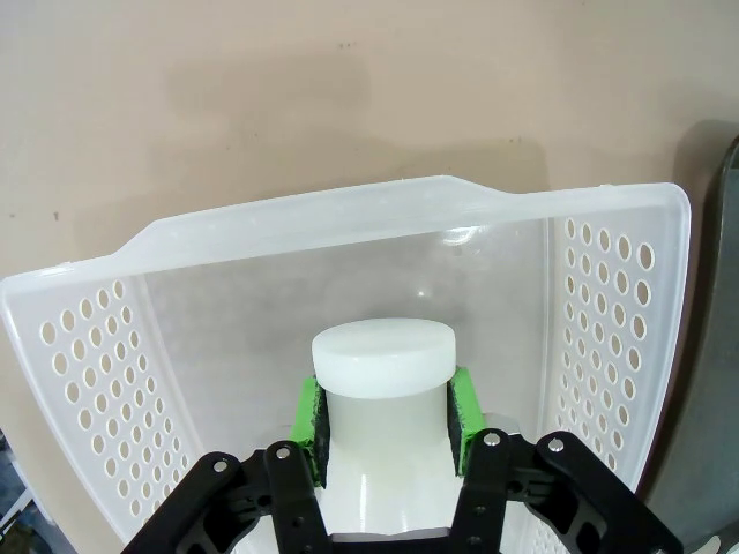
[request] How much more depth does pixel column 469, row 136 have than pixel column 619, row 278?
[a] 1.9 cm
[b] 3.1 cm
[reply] [b] 3.1 cm
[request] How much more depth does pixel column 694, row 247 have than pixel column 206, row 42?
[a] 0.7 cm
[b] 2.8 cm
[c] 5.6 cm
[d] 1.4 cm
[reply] [b] 2.8 cm
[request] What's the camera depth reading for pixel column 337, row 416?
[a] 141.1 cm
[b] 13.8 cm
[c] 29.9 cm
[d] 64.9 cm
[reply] [b] 13.8 cm
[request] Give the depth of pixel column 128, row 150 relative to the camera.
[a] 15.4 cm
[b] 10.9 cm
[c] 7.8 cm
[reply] [a] 15.4 cm
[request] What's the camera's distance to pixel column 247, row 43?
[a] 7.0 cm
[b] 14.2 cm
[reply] [b] 14.2 cm
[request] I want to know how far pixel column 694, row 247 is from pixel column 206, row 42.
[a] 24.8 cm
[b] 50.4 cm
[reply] [a] 24.8 cm
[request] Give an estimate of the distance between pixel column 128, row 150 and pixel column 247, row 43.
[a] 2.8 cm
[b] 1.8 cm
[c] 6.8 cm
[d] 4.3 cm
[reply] [c] 6.8 cm
